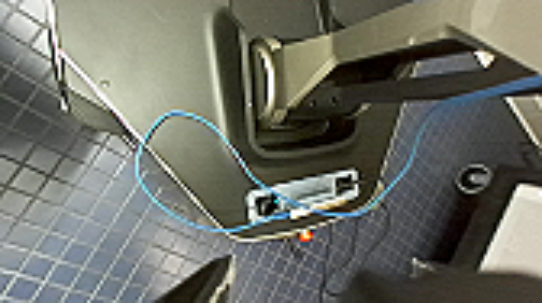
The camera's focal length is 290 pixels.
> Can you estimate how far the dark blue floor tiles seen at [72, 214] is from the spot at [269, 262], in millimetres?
About 522 mm apart.
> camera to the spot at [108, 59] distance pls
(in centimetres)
Around 36 cm.
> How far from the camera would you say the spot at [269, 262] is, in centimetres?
Close to 85 cm.
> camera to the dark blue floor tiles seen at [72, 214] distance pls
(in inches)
Maybe 25 in.
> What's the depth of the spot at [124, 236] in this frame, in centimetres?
That's 68 cm.
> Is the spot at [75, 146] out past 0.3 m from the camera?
Yes
